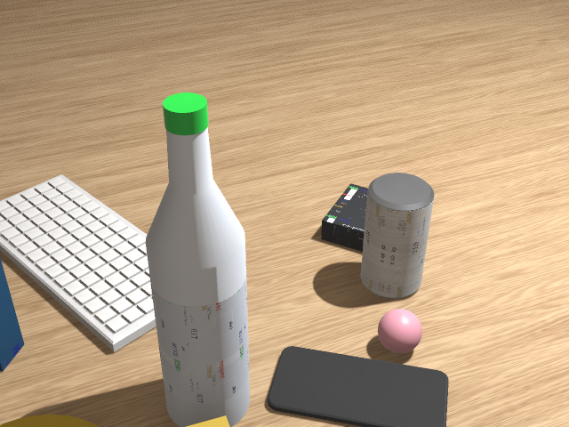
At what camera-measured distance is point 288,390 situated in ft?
2.21

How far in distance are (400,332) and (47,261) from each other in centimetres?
38.9

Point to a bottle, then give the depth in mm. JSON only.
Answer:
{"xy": [198, 277], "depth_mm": 541}

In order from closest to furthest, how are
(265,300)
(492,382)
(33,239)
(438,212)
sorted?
(492,382) → (265,300) → (33,239) → (438,212)

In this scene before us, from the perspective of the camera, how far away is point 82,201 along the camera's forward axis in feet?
2.96

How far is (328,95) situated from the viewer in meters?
1.18

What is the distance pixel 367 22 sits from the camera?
143.3 cm

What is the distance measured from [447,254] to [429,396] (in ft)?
0.73

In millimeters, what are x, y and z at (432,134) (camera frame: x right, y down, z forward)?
(216, -115, 1076)

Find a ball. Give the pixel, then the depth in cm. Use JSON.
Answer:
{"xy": [399, 331], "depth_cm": 69.7}

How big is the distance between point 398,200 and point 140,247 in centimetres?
29.7

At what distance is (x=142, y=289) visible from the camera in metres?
0.77

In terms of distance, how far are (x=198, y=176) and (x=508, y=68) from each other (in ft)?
2.94

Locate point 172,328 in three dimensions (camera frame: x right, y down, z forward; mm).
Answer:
(-88, 90, 577)

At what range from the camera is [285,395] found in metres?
0.67

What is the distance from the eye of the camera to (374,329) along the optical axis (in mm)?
750

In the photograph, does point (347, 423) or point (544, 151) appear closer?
point (347, 423)

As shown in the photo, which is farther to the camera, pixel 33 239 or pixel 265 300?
pixel 33 239

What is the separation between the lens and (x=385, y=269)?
2.502ft
